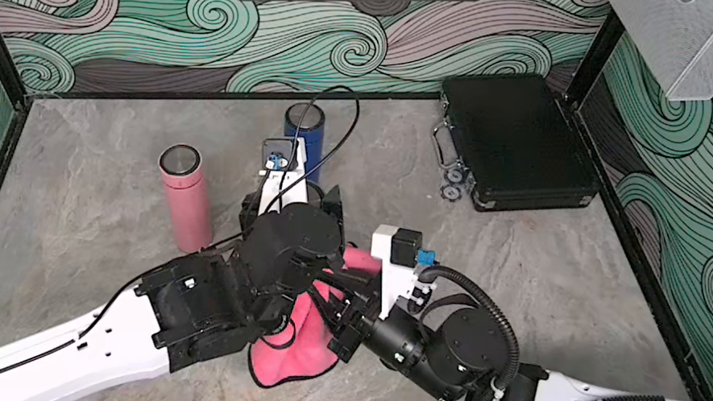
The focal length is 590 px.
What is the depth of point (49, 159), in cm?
113.7
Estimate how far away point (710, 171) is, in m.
0.911
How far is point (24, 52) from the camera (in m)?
1.201
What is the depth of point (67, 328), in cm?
45.4
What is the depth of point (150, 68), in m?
1.241
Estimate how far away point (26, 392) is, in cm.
42.3
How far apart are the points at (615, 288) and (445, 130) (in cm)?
39.9
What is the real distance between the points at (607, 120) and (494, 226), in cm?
36.8
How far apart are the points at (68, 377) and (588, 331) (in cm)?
81.2
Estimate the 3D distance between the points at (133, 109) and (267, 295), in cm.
80.1
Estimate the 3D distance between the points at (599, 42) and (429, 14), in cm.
33.7
